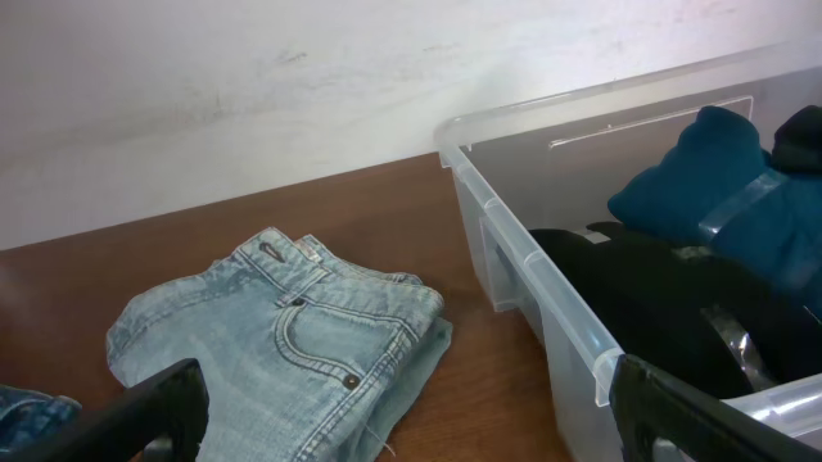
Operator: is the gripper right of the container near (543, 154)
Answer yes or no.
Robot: no
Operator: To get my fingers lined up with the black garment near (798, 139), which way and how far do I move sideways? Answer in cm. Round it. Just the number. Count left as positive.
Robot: -28
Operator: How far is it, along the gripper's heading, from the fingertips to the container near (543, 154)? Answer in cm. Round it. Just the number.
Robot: 28
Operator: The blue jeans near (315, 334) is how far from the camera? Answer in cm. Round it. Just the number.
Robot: 30
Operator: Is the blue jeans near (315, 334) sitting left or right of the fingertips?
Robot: left
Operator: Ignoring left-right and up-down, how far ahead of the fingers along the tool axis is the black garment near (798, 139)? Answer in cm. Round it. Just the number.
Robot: 23
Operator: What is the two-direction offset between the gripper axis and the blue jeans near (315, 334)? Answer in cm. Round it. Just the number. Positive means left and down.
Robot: [7, 13]
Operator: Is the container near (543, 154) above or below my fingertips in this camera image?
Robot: above
